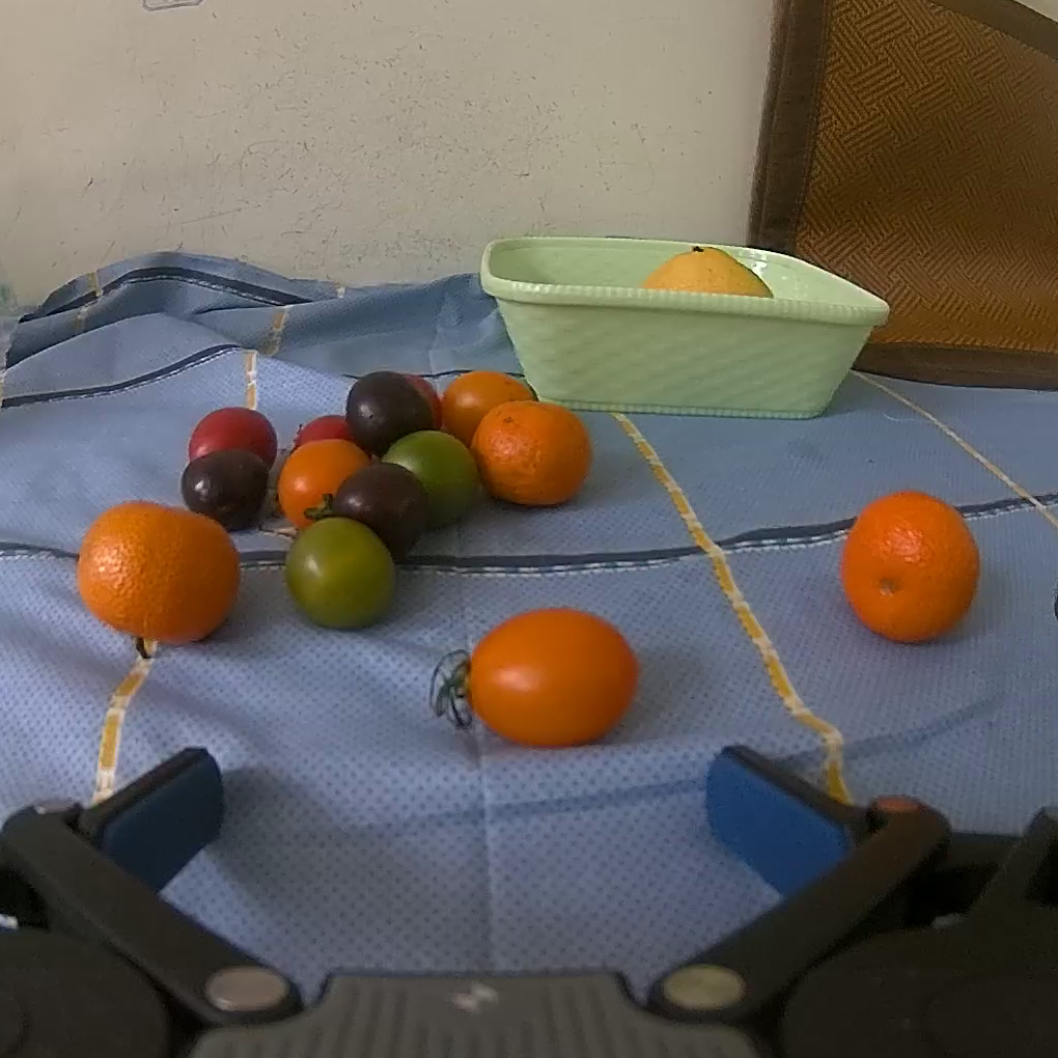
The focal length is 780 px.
Prompt: Were the wrist camera rolled upside down about its lens axis, would the orange tomato near (552, 677) show up to the right or left of the round orange near (910, 565)?
Response: right

Prompt: From the point of view of a person staring straight into this camera, is the blue cloth near (923, 446) toward their left or right?
Response: left

Prompt: Is there more horizontal room between the blue cloth near (923, 446) and the left edge of the photo than between it and the right edge?
Response: yes

Prompt: If the image were mistakenly rotated a full 360 degrees, which side of centre would the round orange near (910, 565) land on, left or right?
Response: right

